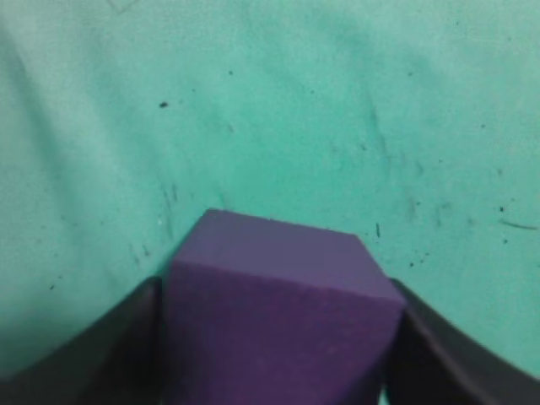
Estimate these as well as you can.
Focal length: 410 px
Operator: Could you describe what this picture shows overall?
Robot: A dark purple, block-like object with flat faces fills the lower middle of the view, with blurry dark shapes on either side that look like gripper fingers. Behind it is a teal-green surface with soft wrinkles and scattered dark specks and scuffs.
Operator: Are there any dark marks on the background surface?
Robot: Yes, scattered specks and scuffs.
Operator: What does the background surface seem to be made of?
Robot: Possibly fabric or a soft plastic sheet.
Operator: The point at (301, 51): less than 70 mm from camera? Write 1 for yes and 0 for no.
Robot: 0
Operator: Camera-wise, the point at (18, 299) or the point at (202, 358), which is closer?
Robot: The point at (202, 358)
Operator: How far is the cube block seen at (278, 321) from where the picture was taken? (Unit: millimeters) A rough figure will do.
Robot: Around 99 mm
